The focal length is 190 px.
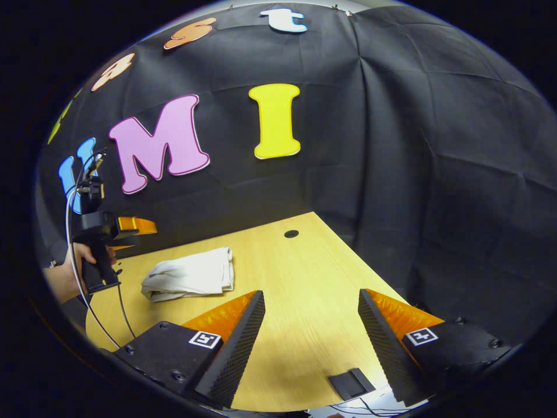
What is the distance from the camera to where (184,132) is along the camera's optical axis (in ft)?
1.626

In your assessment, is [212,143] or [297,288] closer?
[297,288]

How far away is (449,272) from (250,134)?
0.876 metres

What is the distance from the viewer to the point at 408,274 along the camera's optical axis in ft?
1.978

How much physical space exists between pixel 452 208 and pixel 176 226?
97.1 centimetres

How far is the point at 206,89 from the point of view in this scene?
1.475 feet

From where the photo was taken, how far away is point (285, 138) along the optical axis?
1.904ft

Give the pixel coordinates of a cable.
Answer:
(71, 244)

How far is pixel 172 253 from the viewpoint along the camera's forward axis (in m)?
0.663

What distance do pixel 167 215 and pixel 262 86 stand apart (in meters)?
0.609

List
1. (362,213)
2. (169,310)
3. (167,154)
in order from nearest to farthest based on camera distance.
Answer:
(169,310)
(167,154)
(362,213)

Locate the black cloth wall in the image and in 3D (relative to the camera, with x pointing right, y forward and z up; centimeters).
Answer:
(429, 175), at (45.8, 42.1, 12.6)

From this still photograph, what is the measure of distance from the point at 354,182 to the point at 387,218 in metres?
0.205

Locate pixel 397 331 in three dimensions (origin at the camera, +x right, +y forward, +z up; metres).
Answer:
(0.061, 0.064, -0.077)

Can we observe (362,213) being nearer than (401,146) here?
No

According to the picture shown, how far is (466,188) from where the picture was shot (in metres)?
0.307

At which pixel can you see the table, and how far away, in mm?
(313, 273), 437 mm

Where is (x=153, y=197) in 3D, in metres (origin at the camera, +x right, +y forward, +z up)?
(-0.469, 0.573, 0.050)

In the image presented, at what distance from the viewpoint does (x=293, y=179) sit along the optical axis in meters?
0.676

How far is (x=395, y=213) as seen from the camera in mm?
572

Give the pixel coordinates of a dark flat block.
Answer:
(351, 383)
